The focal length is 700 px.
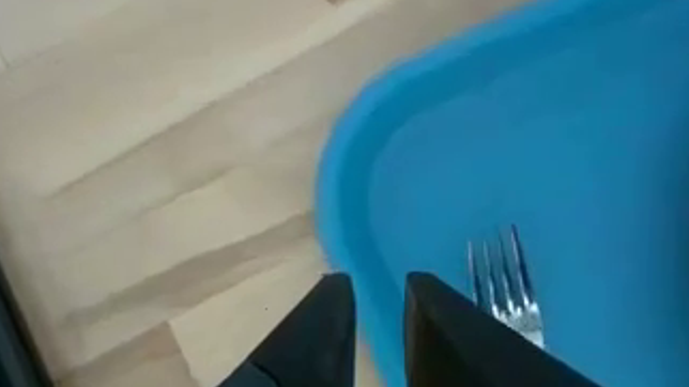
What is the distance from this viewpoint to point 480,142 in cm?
32.2

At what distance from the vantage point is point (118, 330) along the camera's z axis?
0.306 meters

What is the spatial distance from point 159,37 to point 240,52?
1.56 inches

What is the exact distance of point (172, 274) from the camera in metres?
0.310

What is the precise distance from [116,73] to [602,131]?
227 millimetres

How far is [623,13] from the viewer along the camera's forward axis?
32.8cm

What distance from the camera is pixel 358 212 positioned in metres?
0.311

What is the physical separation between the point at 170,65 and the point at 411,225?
0.445ft

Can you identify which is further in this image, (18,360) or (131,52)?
(131,52)

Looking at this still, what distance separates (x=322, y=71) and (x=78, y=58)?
0.116 metres

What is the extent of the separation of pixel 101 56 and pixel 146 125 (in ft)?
0.132

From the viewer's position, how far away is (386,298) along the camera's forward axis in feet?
1.000

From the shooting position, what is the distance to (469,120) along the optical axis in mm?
323

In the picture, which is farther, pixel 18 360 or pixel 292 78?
pixel 292 78

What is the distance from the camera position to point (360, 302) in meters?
0.297

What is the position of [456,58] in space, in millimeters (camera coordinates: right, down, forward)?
(49, -60, 310)

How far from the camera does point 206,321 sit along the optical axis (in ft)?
1.009

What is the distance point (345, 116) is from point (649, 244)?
0.486 feet

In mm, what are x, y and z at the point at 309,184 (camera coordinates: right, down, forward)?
(-17, -4, 317)

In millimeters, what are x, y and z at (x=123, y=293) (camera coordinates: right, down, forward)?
(-100, 45, 308)
